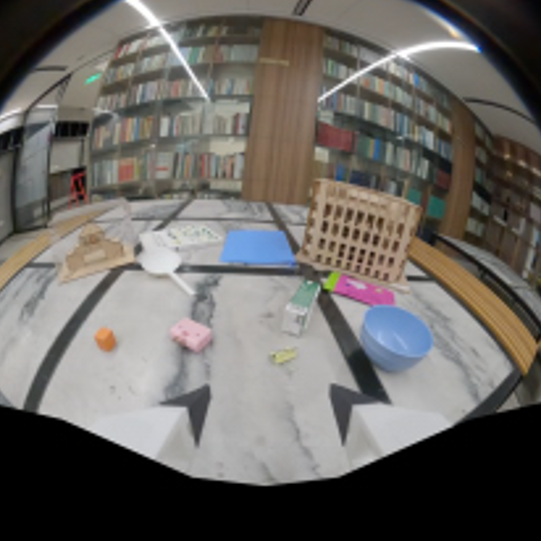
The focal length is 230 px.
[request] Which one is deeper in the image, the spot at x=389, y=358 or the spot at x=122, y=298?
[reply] The spot at x=122, y=298
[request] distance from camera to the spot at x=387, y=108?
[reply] ~189.7 cm
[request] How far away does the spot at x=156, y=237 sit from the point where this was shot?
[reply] ~78.1 cm
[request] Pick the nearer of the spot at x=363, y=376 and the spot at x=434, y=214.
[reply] The spot at x=363, y=376
